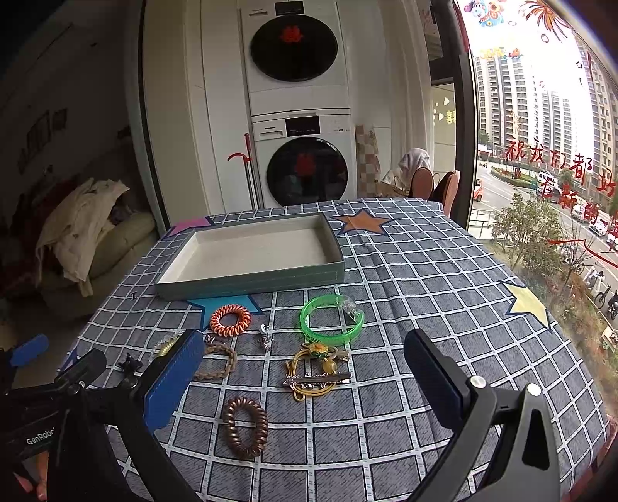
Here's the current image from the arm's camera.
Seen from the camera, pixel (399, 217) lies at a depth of 0.530 m.
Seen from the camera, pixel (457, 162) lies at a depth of 0.945 m.
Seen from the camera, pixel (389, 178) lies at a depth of 1.065 m.
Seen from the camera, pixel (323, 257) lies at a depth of 0.400 m.
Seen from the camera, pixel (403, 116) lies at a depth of 1.038 m.
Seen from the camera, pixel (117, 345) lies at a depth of 0.251 m.
